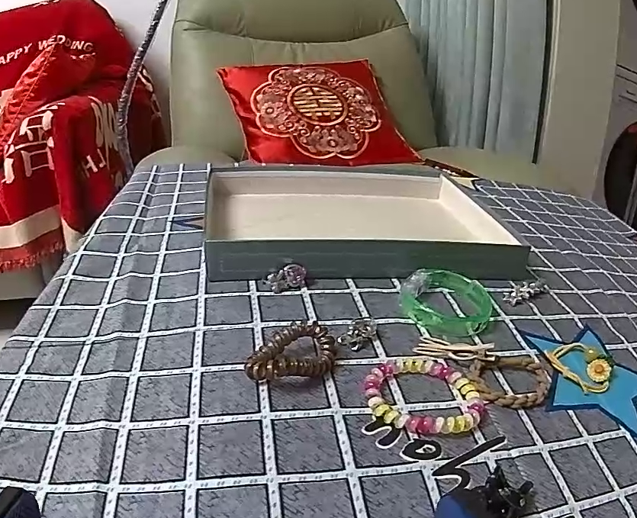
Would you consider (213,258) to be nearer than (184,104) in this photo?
Yes

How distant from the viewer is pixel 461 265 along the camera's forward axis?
15.67 inches

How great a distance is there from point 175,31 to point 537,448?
1378 millimetres

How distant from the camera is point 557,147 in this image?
1249 mm

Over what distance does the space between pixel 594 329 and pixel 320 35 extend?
3.992ft

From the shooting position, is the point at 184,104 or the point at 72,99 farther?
the point at 184,104

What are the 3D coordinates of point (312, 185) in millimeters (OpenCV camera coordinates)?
(-6, -89, 561)

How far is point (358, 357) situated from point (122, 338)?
0.158m

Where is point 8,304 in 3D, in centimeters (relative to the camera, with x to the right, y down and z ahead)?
(-96.8, 10.6, 125.0)

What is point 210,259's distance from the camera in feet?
1.172

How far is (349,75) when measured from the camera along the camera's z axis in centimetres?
120.9

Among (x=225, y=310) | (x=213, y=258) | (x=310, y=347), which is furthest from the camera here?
(x=213, y=258)

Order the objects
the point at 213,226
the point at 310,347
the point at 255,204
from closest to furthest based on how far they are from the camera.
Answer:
the point at 310,347 → the point at 213,226 → the point at 255,204

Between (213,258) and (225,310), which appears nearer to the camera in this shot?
(225,310)

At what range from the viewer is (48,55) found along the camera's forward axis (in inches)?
37.41

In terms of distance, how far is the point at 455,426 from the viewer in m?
0.239

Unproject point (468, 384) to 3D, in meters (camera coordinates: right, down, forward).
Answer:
(0.093, 0.072, 0.269)

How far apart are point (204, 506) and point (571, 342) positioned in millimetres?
299

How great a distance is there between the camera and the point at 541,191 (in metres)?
0.719

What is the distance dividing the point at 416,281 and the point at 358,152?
761mm

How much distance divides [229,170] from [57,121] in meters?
0.577

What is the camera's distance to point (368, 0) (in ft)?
4.396

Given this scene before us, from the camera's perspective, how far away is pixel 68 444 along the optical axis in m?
0.209
